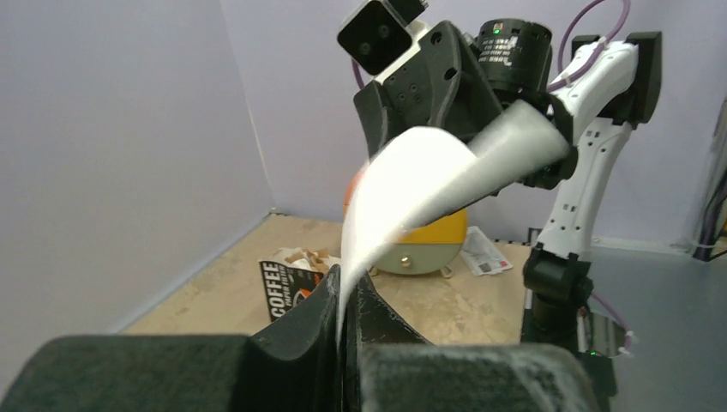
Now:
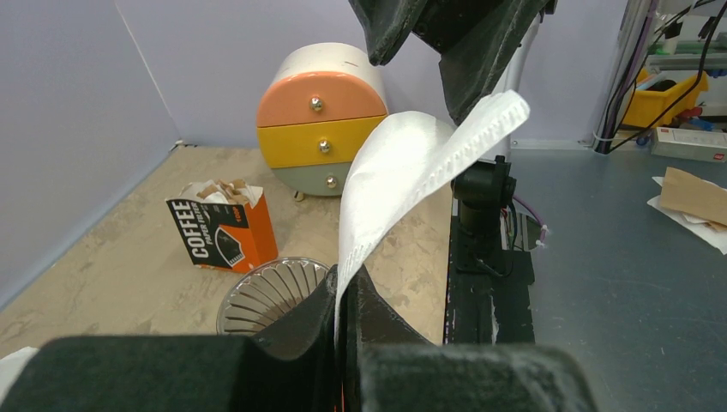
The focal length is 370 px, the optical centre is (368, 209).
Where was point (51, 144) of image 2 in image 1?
[178, 204]
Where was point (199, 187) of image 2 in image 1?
[288, 253]
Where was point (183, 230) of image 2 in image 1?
[267, 289]
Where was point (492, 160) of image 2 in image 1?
[564, 256]
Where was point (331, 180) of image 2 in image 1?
[405, 259]
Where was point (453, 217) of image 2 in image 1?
[526, 310]
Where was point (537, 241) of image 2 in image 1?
[621, 348]
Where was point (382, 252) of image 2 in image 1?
[449, 337]
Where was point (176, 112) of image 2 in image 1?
[275, 185]
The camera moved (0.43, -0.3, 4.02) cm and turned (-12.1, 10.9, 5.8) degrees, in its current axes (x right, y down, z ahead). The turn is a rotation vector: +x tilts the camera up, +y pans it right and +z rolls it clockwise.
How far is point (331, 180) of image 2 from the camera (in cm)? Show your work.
In image 1: (405, 259)
Lens distortion: small
Corrected for the turn = (405, 259) rotated by (12.1, -10.9, -5.8) degrees = (335, 180)
Parallax in x = 335 - 331 = 4 px, too small to triangulate
Depth by eye ≈ 67.7 cm
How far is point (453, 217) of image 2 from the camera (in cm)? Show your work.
In image 1: (526, 310)
Lens distortion: small
Corrected for the turn = (526, 310) rotated by (12.1, -10.9, -5.8) degrees = (449, 214)
Parallax in x = 449 - 453 = -4 px, too small to triangulate
Depth by eye ≈ 65.2 cm
